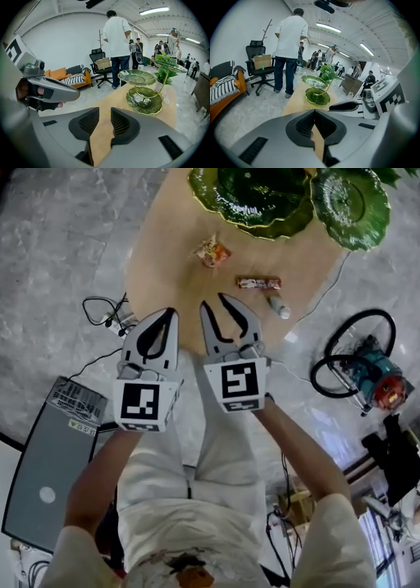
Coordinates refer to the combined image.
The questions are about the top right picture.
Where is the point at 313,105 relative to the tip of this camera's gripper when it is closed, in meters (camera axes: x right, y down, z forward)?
(-0.015, 0.114, 0.274)

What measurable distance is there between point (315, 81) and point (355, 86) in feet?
6.484

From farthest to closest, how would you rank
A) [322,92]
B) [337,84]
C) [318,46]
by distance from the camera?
[318,46] → [337,84] → [322,92]

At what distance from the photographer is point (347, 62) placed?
453.9cm

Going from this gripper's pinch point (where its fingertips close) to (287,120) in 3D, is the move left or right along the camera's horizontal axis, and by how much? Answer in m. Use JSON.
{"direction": "left", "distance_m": 0.044}

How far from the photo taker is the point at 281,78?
84.4 centimetres

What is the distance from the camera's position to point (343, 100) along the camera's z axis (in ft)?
4.654

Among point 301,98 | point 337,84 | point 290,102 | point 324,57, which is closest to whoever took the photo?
point 290,102

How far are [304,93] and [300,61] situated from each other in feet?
6.096

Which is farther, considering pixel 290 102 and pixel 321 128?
pixel 290 102

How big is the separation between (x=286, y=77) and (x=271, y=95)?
0.501 m

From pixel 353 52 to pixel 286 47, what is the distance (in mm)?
5305

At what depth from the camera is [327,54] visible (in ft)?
5.429

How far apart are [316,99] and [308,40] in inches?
235.86

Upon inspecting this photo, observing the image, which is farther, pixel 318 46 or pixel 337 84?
pixel 318 46

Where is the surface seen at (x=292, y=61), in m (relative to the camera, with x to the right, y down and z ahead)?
(-0.322, -0.334, 0.659)

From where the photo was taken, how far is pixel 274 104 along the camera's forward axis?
0.674 metres

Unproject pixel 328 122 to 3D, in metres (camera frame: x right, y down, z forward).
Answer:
(0.021, 0.057, 0.061)

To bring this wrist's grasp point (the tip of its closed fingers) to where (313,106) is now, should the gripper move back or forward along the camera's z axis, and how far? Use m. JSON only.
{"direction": "forward", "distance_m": 0.259}

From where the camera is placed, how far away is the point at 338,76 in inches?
15.83

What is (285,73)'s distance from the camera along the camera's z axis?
0.735m

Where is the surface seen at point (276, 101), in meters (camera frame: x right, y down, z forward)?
(-0.677, 0.300, 0.736)

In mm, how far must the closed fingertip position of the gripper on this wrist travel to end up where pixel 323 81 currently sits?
327

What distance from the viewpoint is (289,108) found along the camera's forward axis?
0.294 metres

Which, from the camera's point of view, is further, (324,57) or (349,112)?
(324,57)

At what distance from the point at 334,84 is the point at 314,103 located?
2.332 meters

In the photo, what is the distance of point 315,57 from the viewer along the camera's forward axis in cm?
320.5
